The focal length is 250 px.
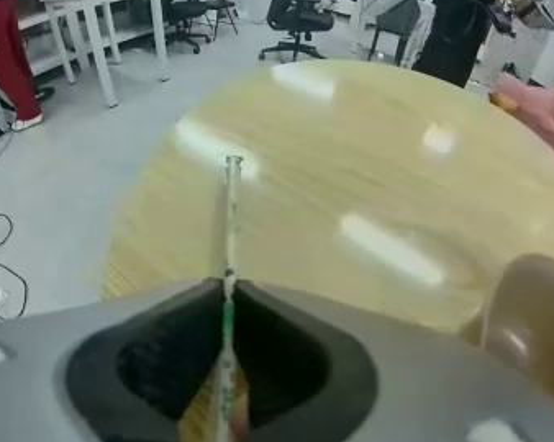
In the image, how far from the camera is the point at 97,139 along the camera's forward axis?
3.639 ft

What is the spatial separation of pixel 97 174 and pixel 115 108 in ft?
2.024

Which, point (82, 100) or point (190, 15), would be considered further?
point (190, 15)

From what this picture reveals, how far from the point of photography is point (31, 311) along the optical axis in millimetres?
642

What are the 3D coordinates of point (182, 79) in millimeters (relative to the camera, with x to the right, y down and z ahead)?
(-718, -1085, 1600)

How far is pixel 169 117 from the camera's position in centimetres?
131.3

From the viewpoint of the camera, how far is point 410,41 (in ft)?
6.890

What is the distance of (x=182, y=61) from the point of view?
70.65 inches

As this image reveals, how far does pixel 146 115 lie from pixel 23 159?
2.630 feet

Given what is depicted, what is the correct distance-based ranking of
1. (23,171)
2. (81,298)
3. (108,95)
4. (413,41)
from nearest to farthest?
1. (81,298)
2. (23,171)
3. (108,95)
4. (413,41)

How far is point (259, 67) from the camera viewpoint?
73.75 inches

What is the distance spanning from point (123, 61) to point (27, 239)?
1887 mm

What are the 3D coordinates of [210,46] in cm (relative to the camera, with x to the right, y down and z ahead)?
(-65.1, -179.7, 207.1)

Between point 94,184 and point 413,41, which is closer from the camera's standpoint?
point 94,184

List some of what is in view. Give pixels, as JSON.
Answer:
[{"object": "table", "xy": [392, 167]}, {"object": "bowl", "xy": [548, 338]}, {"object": "thin stick-like utensil", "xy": [228, 233]}]

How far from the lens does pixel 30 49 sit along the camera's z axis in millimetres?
1225

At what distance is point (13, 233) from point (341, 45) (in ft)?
11.600

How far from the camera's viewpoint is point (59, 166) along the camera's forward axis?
0.968m
